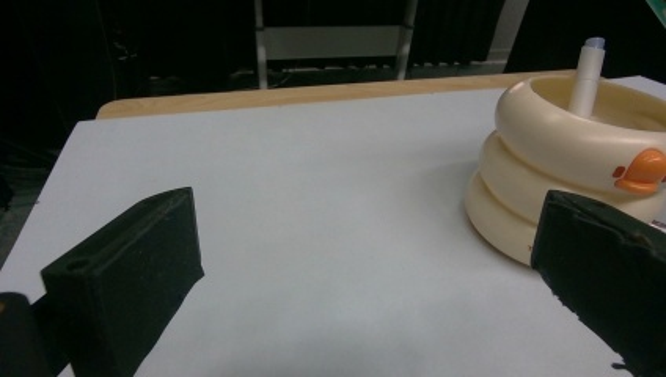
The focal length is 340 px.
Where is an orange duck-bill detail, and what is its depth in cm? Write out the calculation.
Pixel: (640, 168)
Opposite edges: (640, 153), (640, 193)
Apparent size = 193 - 153 = 40 px
True size ~ 1.9 cm
Distance = focal length * true size / apparent size = 340 * 1.9 / 40 = 16.1 cm
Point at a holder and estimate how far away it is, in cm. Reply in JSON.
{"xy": [550, 172], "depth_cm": 18.1}
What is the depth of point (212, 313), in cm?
18.2
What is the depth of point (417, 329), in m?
0.18
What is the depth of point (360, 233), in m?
0.23
